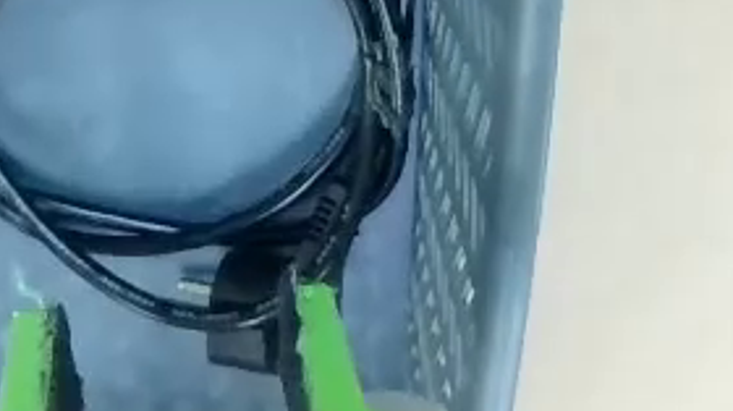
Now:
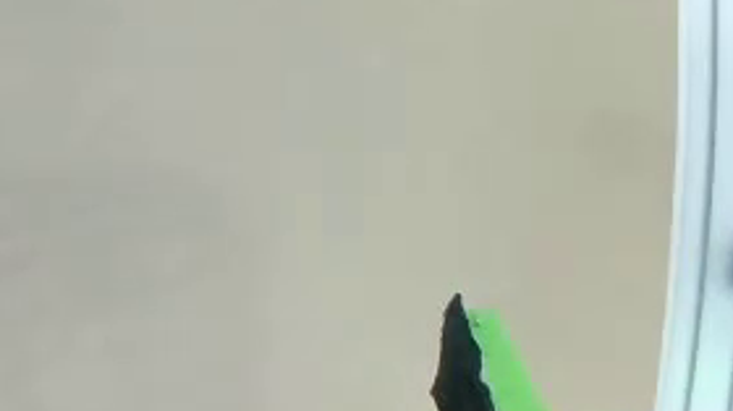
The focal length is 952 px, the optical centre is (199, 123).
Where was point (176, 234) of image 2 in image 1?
out of view
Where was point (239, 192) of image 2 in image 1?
out of view
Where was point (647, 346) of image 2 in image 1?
out of view
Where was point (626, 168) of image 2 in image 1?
out of view
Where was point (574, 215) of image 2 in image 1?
out of view
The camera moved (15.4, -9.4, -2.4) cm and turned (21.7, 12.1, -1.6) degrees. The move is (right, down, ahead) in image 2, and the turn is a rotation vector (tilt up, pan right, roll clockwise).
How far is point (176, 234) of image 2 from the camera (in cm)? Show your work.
In image 1: out of view, so can't triangulate
Depth by eye ≈ 29.5 cm
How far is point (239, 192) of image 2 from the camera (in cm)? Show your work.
In image 1: out of view, so can't triangulate
Depth by eye ≈ 29.5 cm
